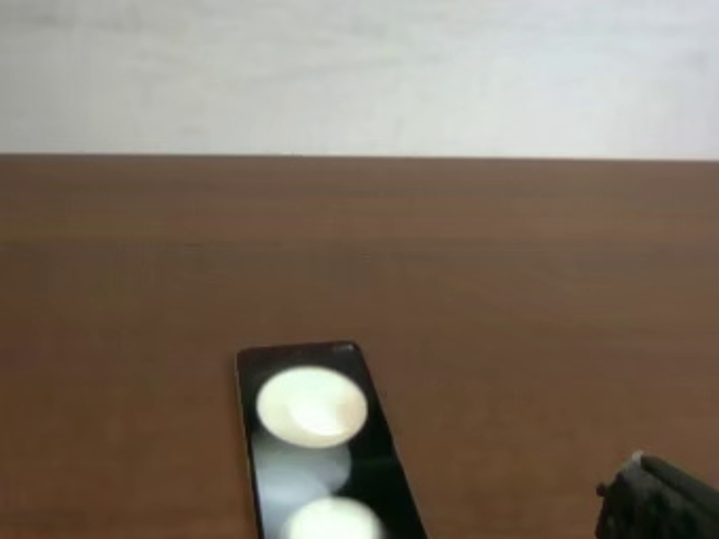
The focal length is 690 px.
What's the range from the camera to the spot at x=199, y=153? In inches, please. 24.1 in
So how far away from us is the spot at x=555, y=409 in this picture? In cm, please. 37.3 cm
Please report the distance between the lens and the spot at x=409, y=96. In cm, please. 60.9 cm
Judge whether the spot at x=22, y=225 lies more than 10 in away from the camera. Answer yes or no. Yes
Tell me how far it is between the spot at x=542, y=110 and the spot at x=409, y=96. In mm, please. 125 mm
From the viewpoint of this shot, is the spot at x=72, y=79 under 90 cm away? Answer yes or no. Yes
